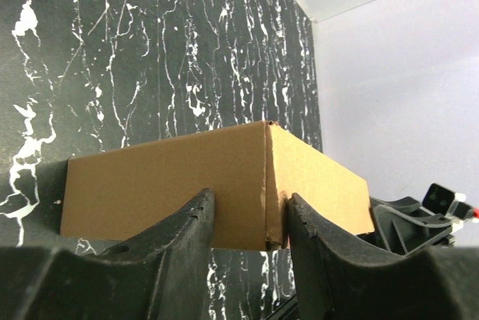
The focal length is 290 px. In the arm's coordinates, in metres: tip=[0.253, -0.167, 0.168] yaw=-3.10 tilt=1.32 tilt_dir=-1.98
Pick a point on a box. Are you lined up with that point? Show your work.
Box: at (132, 183)
Going straight down, the gripper lands at: (76, 202)
Gap right in the picture ≈ -0.013 m (measured parallel to the ground, though from here the point appears right of the landing spot)
Gap up in the picture ≈ 0.010 m
Picture right, in the arm's axes = (cos(yaw), sin(yaw)) = (cos(-3.10), sin(-3.10)) = (-0.999, -0.042)
Picture up, in the arm's axes = (-sin(yaw), cos(yaw)) = (0.042, -0.999)
Move = gap right * picture right + gap up * picture up = -0.013 * (-0.999, -0.042) + 0.010 * (0.042, -0.999) = (0.013, -0.009) m
Target = tip + move = (0.253, -0.167) + (0.013, -0.009) = (0.266, -0.176) m
Length of the move = sqrt(0.013^2 + (-0.009)^2) = 0.016 m
Lined up (within 0.02 m)? 0.016 < 0.02, so yes
